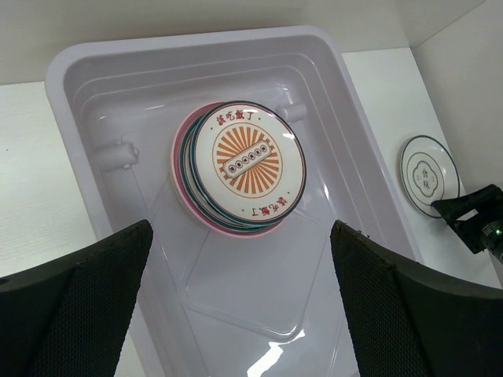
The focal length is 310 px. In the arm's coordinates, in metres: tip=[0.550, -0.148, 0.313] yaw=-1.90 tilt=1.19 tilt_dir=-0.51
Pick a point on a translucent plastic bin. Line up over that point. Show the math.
Translucent plastic bin: at (231, 308)
Going straight down, the gripper lands at: (156, 257)
Error right in the picture ~ 0.107 m
Error up in the picture ~ -0.066 m
Picture right, in the arm's axes = (cos(yaw), sin(yaw)) = (cos(-1.90), sin(-1.90)) = (-0.323, -0.946)
Picture up, in the arm's axes = (-sin(yaw), cos(yaw)) = (0.946, -0.323)
Move = error right * picture right + error up * picture up = 0.107 * (-0.323, -0.946) + (-0.066) * (0.946, -0.323) = (-0.097, -0.080) m
Goal = tip + move = (0.550, -0.148) + (-0.097, -0.080) = (0.453, -0.228) m
Length of the move = sqrt((-0.097)**2 + (-0.080)**2) = 0.126 m
Already lined up (within 0.02 m)? 0.126 >= 0.02, so no
